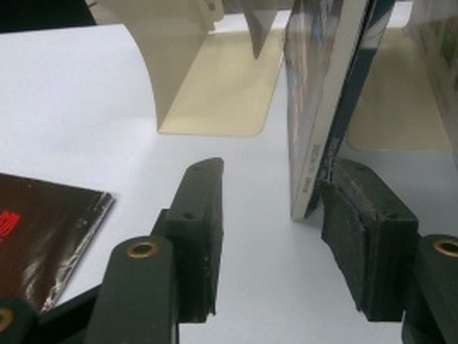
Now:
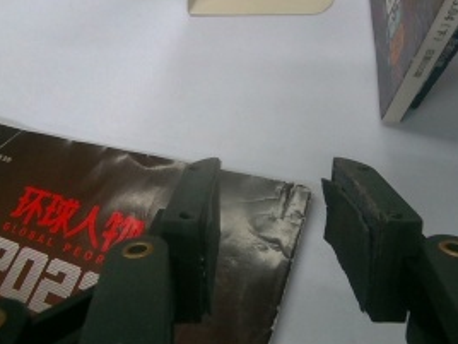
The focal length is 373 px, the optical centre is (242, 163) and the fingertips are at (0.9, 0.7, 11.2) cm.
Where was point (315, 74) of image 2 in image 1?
[247, 182]
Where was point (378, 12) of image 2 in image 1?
[291, 140]
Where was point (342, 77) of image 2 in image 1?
[265, 186]
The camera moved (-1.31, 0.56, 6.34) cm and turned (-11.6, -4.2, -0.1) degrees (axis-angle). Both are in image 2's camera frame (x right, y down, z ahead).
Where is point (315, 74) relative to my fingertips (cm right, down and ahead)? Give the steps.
Same point in image 1: (247, 182)
Lens distortion: small
With the camera's turn undone = (247, 182) rotated by (11.6, 4.2, 0.1) degrees = (275, 106)
Disparity in x = 275 - 315 = -40 px
Pixels from centre = 275 - 242 = 33 px
Depth = (focal length × move right - pixels from centre × move ahead) / disparity = (373 × (-1.31) - 33 × 6.34) / (-40) = (-488.63 - 209.22) / (-40) = -697.85 / (-40) = 17.4 cm
Right of the camera = (x - centre x) × depth / focal length = (315 - 242) × 17.4 / 373 = 3.4 cm
Down from the camera = (y - centre y) × depth / focal length = (74 - 163) × 17.4 / 373 = -4.2 cm
From the fingertips = (right, down, depth) - fingertips = (3.4, -4.2, 17.4) - (0.9, 0.7, 11.2) = (2.5, -4.9, 6.2) cm
Between the fingers? no
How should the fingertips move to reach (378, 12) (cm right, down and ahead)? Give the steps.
Same point in image 1: (291, 140)
Lens distortion: small
With the camera's turn undone = (291, 140) rotated by (11.6, 4.2, 0.1) degrees = (322, 61)
Disparity in x = 322 - 378 = -56 px
Pixels from centre = 322 - 242 = 80 px
Depth = (focal length × move right - pixels from centre × move ahead) / disparity = (373 × (-1.31) - 80 × 6.34) / (-56) = (-488.63 - 507.2) / (-56) = -995.83 / (-56) = 17.8 cm
Right of the camera = (x - centre x) × depth / focal length = (378 - 242) × 17.8 / 373 = 6.5 cm
Down from the camera = (y - centre y) × depth / focal length = (12 - 163) × 17.8 / 373 = -7.2 cm
From the fingertips = (right, down, depth) - fingertips = (6.5, -7.2, 17.8) - (0.9, 0.7, 11.2) = (5.6, -7.9, 6.6) cm
Between the fingers? no
